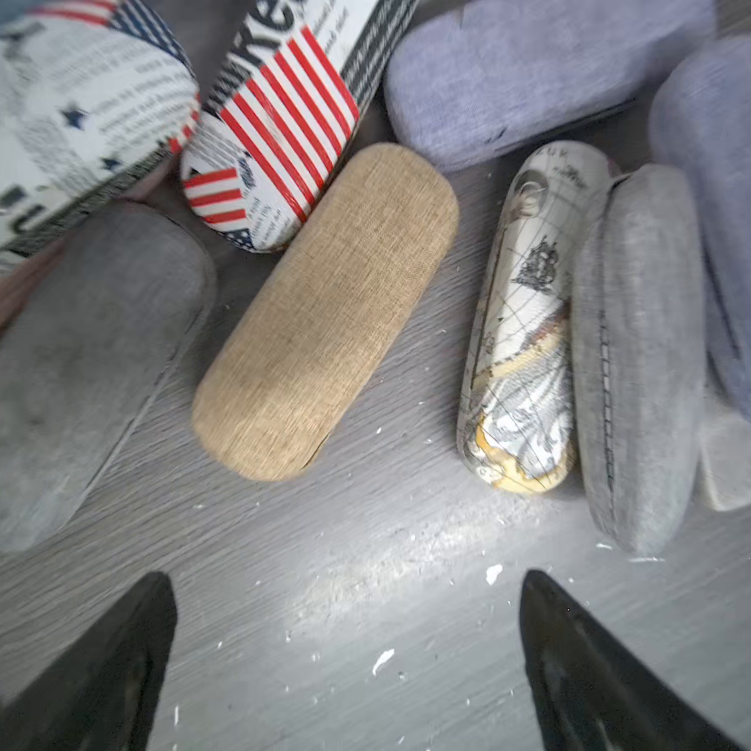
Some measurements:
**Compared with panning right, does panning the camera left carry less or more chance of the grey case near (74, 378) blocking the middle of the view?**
more

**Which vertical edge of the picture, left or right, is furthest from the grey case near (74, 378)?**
right

